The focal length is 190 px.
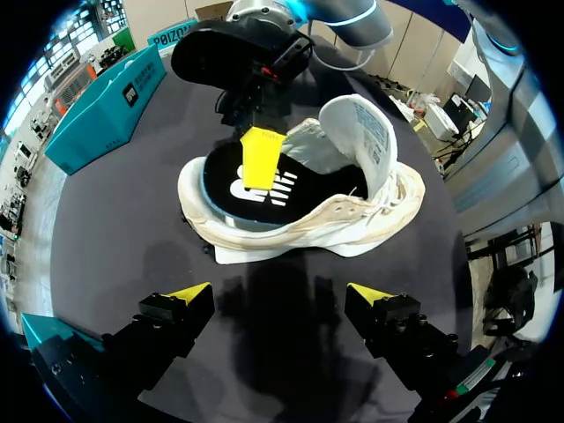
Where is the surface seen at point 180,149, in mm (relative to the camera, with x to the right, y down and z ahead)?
(-172, -114, 273)

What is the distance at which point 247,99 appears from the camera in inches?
5.18

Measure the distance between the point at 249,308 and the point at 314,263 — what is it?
9.2cm

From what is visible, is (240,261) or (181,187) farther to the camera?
(240,261)

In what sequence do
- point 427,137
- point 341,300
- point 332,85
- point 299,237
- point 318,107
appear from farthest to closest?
point 427,137, point 332,85, point 318,107, point 341,300, point 299,237

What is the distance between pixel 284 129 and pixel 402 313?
0.126 meters

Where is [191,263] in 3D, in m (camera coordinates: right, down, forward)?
(-0.110, 0.059, 0.208)

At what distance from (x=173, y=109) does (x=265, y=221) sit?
38.4cm

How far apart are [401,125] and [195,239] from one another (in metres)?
0.452

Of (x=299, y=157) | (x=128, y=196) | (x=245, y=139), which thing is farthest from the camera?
(x=128, y=196)

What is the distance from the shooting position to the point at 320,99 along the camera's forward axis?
12.89 inches

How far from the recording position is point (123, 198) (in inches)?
9.39

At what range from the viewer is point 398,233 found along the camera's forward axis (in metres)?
0.226

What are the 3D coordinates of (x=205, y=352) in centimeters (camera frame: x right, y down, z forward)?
(-9.1, 16.6, 16.8)

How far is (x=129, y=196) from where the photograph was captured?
24.0cm

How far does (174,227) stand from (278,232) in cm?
16.8

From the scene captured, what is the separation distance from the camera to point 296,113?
1.003ft

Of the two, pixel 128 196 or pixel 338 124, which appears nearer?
pixel 338 124

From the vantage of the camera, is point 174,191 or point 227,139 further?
point 227,139

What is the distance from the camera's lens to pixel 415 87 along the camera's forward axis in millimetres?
1514

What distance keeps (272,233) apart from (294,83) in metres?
0.386

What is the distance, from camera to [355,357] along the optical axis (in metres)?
0.168

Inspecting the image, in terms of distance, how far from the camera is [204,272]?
20.5 centimetres
